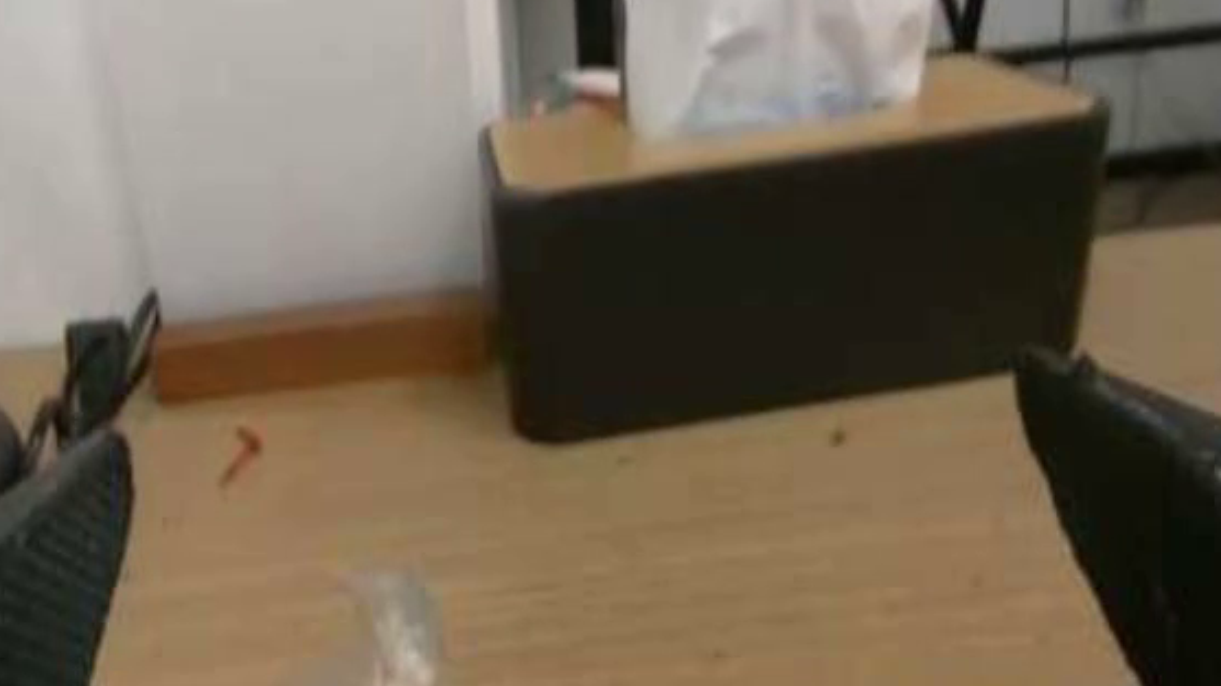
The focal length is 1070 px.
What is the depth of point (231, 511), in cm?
41.7
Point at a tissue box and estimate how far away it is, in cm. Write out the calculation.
Pixel: (785, 237)
Opposite edges: (491, 286), (1099, 202)
Size in the image = sqrt((1099 - 491)^2 + (286 - 202)^2) = 614 px
Real size: about 23.8 cm
Distance = focal length * real size / size in the image = 1070 * 23.8 / 614 = 41.5 cm
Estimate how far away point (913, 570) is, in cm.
34.1
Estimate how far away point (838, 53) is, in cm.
43.7
